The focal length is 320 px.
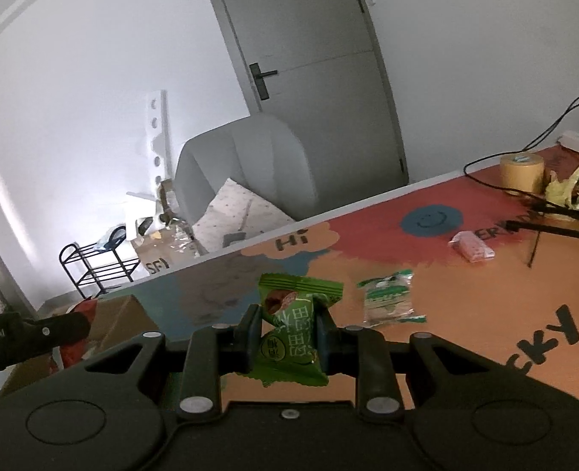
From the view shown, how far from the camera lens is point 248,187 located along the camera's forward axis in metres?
1.100

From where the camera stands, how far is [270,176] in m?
1.076

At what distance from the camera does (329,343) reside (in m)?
0.098

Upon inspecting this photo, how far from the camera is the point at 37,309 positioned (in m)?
2.150

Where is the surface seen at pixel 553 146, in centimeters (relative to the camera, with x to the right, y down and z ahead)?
(59.1, -20.0, 51.1)

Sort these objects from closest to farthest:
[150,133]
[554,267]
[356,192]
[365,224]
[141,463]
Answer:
[141,463], [554,267], [365,224], [150,133], [356,192]

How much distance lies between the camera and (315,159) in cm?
194.0

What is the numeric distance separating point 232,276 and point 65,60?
82.78 inches

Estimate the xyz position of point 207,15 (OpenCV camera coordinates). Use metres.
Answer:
(-0.484, -1.293, 1.503)

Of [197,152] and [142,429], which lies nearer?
[142,429]

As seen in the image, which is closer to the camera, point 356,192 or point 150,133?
point 150,133

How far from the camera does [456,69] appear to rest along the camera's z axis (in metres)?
1.020

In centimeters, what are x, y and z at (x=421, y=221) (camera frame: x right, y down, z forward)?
(19.5, -2.2, 44.2)

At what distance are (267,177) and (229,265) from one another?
0.624 meters

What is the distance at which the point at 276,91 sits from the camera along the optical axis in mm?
1738

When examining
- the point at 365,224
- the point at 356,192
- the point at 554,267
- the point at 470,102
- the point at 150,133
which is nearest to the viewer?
the point at 554,267

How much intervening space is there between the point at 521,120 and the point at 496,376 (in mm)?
1068

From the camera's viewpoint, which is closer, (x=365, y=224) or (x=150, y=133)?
(x=365, y=224)

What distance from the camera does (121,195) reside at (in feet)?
6.219

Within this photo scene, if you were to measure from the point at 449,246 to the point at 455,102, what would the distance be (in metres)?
1.084

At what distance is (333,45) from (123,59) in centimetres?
128.5

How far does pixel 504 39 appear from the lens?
2.202ft

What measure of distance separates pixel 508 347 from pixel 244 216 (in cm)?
90.9
